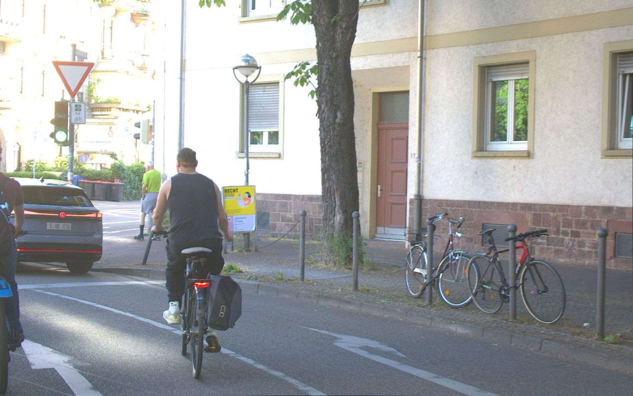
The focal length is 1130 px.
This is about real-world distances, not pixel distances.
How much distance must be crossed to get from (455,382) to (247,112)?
17007 mm

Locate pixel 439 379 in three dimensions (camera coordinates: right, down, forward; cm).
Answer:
(98, 145, 890)

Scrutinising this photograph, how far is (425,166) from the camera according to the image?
21.4m

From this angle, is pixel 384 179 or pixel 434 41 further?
pixel 384 179

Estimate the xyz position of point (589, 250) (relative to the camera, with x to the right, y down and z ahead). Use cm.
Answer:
(443, 90, 1816)

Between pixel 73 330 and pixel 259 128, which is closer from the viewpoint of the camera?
pixel 73 330

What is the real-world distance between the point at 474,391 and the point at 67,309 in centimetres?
622

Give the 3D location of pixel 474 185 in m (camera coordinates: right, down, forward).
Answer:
(2.91, -0.15, 20.49)

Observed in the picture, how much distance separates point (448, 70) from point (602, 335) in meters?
10.5

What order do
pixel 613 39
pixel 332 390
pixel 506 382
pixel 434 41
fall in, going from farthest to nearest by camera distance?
1. pixel 434 41
2. pixel 613 39
3. pixel 506 382
4. pixel 332 390

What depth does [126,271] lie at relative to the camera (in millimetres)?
19159

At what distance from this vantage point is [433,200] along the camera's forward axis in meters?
21.2

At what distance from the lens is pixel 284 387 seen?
8.32 m

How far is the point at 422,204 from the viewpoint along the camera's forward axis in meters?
21.5

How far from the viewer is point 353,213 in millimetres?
17892

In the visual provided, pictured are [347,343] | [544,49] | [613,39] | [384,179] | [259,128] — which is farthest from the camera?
[259,128]

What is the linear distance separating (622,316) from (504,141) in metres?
8.45

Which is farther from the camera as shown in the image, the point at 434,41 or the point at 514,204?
the point at 434,41

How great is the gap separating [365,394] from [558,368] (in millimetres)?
2351

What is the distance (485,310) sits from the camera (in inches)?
492

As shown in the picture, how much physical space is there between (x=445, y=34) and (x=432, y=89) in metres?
1.04

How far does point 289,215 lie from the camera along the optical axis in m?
24.3

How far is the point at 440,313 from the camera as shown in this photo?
13.0m
